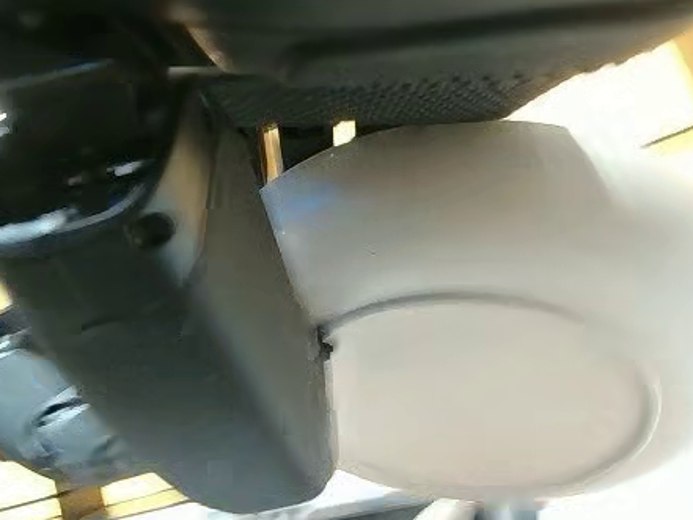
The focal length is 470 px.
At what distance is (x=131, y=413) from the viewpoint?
2.90 inches

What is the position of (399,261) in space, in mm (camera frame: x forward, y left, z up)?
(106, -12, 0)

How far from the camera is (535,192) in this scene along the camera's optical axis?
0.333 feet

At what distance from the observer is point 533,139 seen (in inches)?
4.10

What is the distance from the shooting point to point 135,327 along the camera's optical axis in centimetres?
6.1

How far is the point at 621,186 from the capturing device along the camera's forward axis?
0.104m

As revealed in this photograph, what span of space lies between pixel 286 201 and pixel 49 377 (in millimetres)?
191

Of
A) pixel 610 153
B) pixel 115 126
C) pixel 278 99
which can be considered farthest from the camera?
pixel 610 153

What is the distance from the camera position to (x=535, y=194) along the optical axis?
0.102 meters

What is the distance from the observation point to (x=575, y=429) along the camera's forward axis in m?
0.133

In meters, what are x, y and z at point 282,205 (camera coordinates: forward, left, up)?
(0.109, 0.015, 0.012)

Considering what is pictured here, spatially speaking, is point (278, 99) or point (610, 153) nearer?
point (278, 99)

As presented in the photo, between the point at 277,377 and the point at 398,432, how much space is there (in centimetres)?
6.9

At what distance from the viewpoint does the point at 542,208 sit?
0.101m

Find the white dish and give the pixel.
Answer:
[505,330]

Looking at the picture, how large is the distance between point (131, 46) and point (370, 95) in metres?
0.040

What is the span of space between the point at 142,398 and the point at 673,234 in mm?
112

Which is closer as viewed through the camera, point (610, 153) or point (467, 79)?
point (467, 79)
